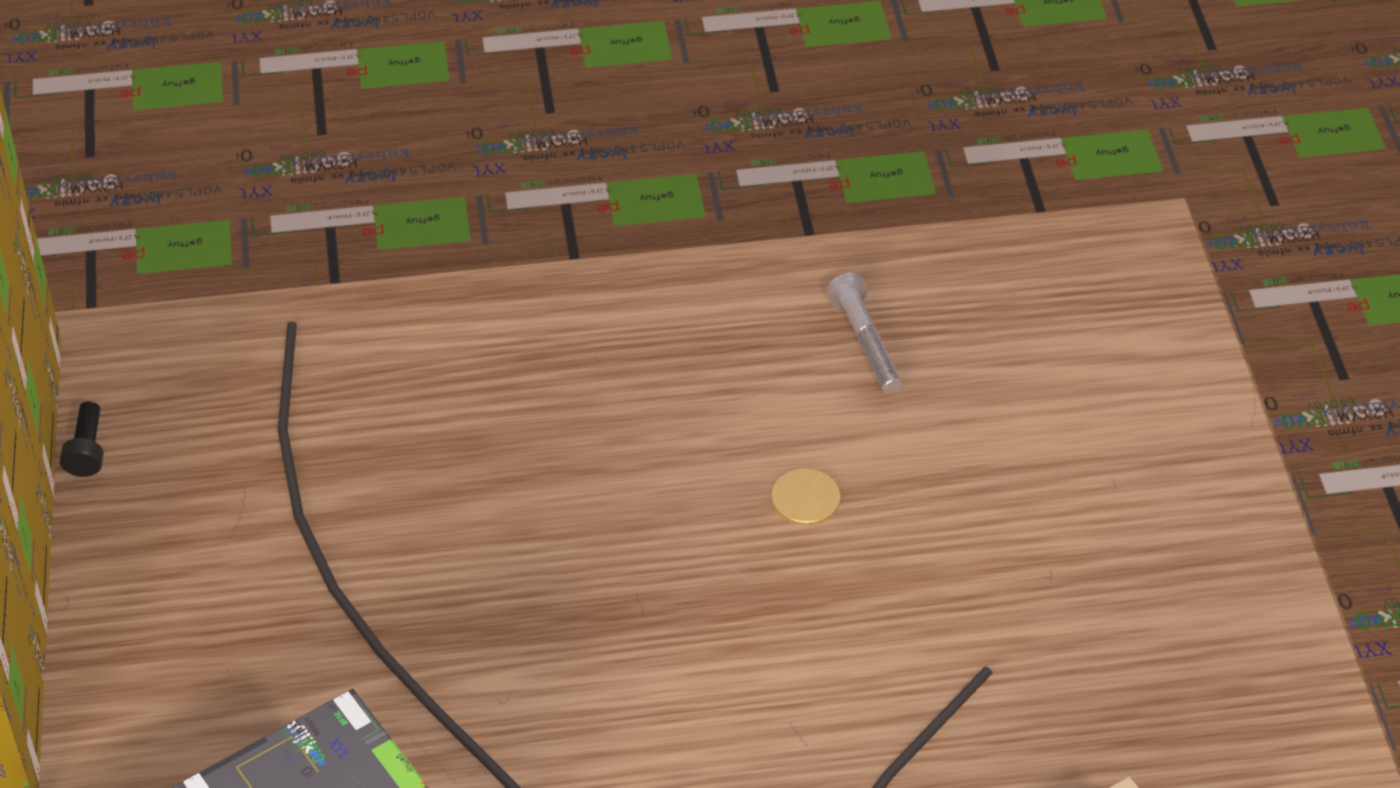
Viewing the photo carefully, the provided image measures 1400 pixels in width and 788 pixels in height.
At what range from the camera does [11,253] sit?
964 millimetres

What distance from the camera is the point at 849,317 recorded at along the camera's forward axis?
3.498 feet

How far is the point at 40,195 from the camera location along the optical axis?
7.180ft

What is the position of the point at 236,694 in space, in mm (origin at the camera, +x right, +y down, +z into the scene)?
(-159, 103, 959)

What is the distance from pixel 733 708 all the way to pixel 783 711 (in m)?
0.017

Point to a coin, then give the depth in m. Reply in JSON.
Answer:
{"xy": [805, 496], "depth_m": 1.016}

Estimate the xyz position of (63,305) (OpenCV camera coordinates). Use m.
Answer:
(-0.481, -0.067, 2.112)

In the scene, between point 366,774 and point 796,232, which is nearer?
point 366,774

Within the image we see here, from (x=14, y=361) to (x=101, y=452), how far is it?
0.244 feet

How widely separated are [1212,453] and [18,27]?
1.524 m

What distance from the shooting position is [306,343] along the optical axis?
106.6 centimetres

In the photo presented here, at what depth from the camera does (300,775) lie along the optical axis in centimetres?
82.6

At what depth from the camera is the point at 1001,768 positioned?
942 millimetres

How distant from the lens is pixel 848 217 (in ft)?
7.154

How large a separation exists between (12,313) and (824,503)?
0.294 metres

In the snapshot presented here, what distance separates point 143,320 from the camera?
1073mm

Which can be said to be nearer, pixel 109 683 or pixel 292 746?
pixel 292 746

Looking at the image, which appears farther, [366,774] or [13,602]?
[13,602]
